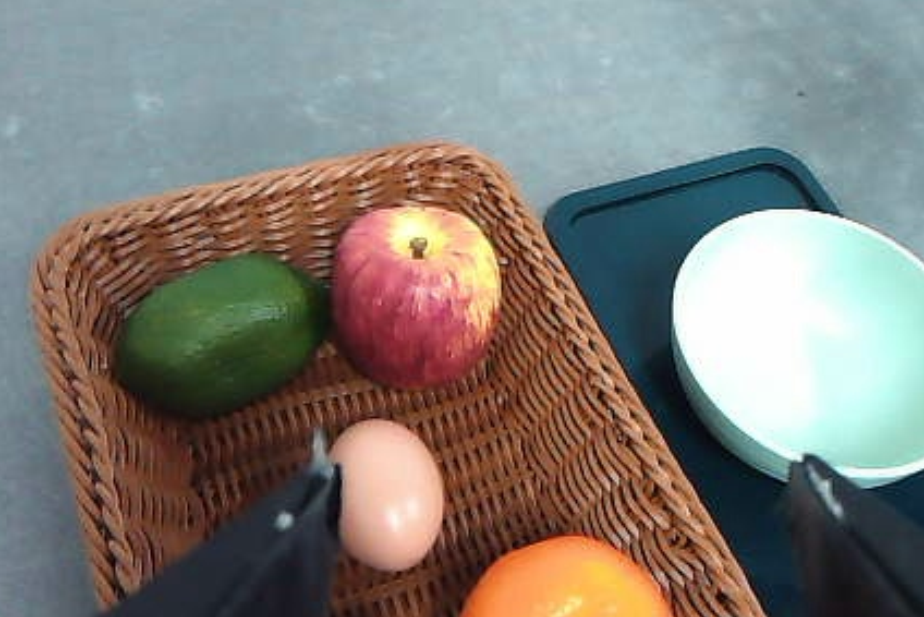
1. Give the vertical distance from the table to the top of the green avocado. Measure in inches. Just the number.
2.7
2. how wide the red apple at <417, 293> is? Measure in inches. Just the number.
2.7
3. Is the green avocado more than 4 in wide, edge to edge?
no
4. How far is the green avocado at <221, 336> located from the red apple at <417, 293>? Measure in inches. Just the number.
3.0
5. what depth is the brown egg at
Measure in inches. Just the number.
14.3
